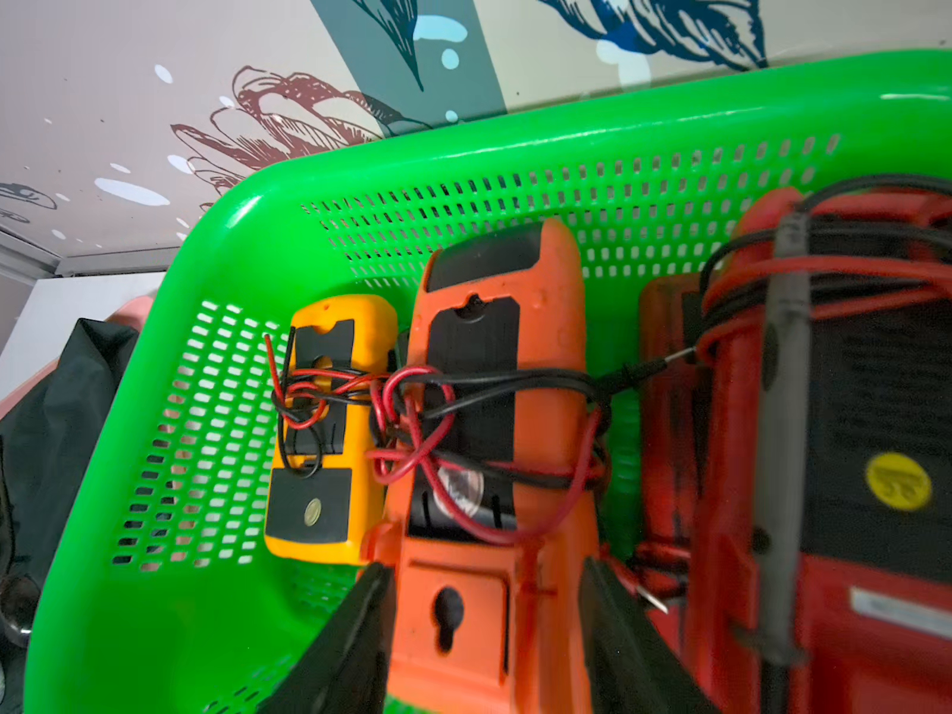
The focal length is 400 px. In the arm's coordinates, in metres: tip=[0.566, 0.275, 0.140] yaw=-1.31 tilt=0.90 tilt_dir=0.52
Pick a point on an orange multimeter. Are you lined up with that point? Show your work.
Orange multimeter: at (552, 277)
Going straight down, the gripper lands at: (512, 573)
Gap right in the image ≈ 0.017 m
Gap up in the image ≈ 0.095 m
Image right, in the arm's axes = (cos(yaw), sin(yaw)) = (cos(-1.31), sin(-1.31)) = (0.258, -0.966)
Image up, in the arm's axes = (-sin(yaw), cos(yaw)) = (0.966, 0.258)
Move = gap right × image right + gap up × image up = 0.017 × (0.258, -0.966) + 0.095 × (0.966, 0.258) = (0.096, 0.008) m
New position = tip + move = (0.566, 0.275) + (0.096, 0.008) = (0.662, 0.283) m
Length of the move = √(0.096² + 0.008²) = 0.096 m
Lined up (within 0.02 m)? 0.096 ≥ 0.02, so no
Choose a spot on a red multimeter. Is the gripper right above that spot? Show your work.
Red multimeter: at (899, 432)
Going straight down, the gripper lands at: (512, 573)
Gap right in the image ≈ 0.102 m
Gap up in the image ≈ 0.032 m
Image right, in the arm's axes = (cos(yaw), sin(yaw)) = (cos(-1.31), sin(-1.31)) = (0.258, -0.966)
Image up, in the arm's axes = (-sin(yaw), cos(yaw)) = (0.966, 0.258)
Move = gap right × image right + gap up × image up = 0.102 × (0.258, -0.966) + 0.032 × (0.966, 0.258) = (0.057, -0.090) m
New position = tip + move = (0.566, 0.275) + (0.057, -0.090) = (0.623, 0.185) m
Length of the move = √(0.057² + (-0.090)²) = 0.107 m
Lined up (within 0.02 m)? 0.107 ≥ 0.02, so no
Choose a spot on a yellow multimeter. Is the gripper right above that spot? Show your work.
Yellow multimeter: at (342, 309)
Going straight down, the gripper lands at: (512, 573)
Gap right in the image ≈ -0.110 m
Gap up in the image ≈ 0.122 m
Image right, in the arm's axes = (cos(yaw), sin(yaw)) = (cos(-1.31), sin(-1.31)) = (0.258, -0.966)
Image up, in the arm's axes = (-sin(yaw), cos(yaw)) = (0.966, 0.258)
Move = gap right × image right + gap up × image up = -0.110 × (0.258, -0.966) + 0.122 × (0.966, 0.258) = (0.089, 0.138) m
New position = tip + move = (0.566, 0.275) + (0.089, 0.138) = (0.655, 0.413) m
Length of the move = √(0.089² + 0.138²) = 0.164 m
Lined up (within 0.02 m)? 0.164 ≥ 0.02, so no
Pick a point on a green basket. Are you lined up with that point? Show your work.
Green basket: at (465, 154)
Going straight down, the gripper lands at: (512, 573)
Gap right in the image ≈ -0.016 m
Gap up in the image ≈ 0.152 m
Image right, in the arm's axes = (cos(yaw), sin(yaw)) = (cos(-1.31), sin(-1.31)) = (0.258, -0.966)
Image up, in the arm's axes = (-sin(yaw), cos(yaw)) = (0.966, 0.258)
Move = gap right × image right + gap up × image up = -0.016 × (0.258, -0.966) + 0.152 × (0.966, 0.258) = (0.143, 0.055) m
New position = tip + move = (0.566, 0.275) + (0.143, 0.055) = (0.709, 0.330) m
Length of the move = √(0.143² + 0.055²) = 0.153 m
Lined up (within 0.02 m)? 0.153 ≥ 0.02, so no
